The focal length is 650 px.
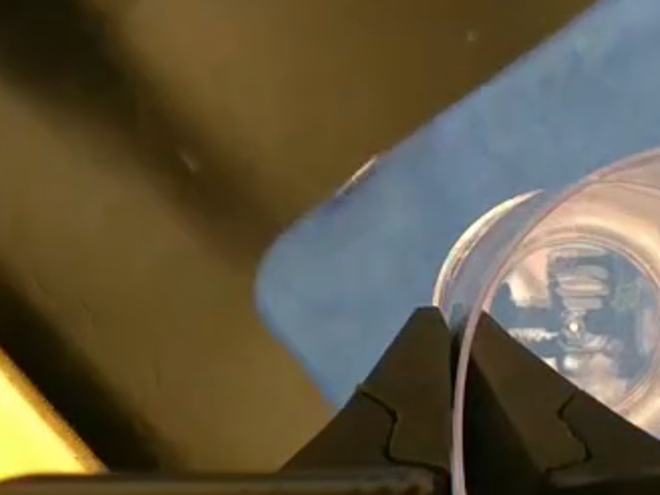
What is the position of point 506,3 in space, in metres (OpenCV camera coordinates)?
(0.081, -0.113, 0.290)

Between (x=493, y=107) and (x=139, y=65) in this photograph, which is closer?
(x=493, y=107)

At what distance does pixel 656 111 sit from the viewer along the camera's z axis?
0.866ft

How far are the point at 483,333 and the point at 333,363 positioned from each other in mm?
184

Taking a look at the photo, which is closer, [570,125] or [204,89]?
[570,125]

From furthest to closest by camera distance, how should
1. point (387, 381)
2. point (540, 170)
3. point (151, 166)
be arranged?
1. point (151, 166)
2. point (540, 170)
3. point (387, 381)

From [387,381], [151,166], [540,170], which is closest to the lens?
[387,381]

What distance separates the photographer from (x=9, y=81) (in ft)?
1.077

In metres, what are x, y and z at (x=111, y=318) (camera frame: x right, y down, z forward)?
(-0.095, 0.031, 0.297)

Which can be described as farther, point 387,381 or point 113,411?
point 113,411

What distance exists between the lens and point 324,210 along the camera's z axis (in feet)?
0.930

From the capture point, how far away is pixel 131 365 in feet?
0.958

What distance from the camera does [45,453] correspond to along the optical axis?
0.813 ft

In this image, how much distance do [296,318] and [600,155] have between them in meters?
0.146

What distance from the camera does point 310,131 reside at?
0.296m

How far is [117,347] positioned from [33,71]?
0.468ft

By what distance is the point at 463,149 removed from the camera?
0.905 ft

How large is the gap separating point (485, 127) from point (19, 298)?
0.222 meters

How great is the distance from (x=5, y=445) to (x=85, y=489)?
0.246m

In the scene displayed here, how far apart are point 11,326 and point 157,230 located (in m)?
0.078

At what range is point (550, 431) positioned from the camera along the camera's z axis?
0.210ft

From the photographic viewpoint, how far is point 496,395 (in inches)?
2.91

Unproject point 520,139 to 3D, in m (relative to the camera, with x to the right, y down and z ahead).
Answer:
(0.082, -0.046, 0.272)
